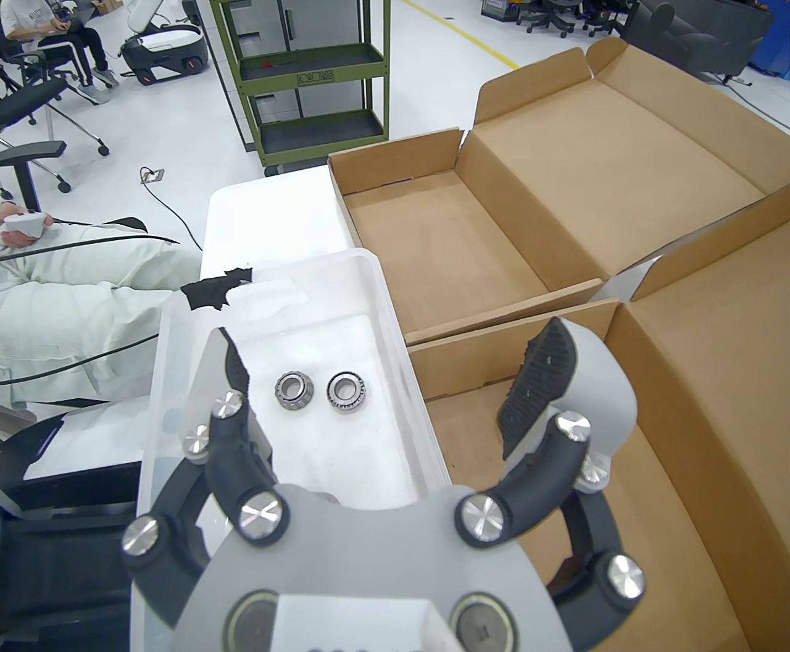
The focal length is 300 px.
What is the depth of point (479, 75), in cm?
204.0
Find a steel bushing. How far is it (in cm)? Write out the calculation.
Location: (294, 386)
Edge pixels: (274, 390), (313, 390)
Apparent size = 313 - 274 = 39 px
Real size ≈ 3.8 cm
Depth = focal length · real size / apparent size = 300 · 3.8 / 39 = 29.2 cm
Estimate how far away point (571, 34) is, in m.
2.478
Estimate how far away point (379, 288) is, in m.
0.257
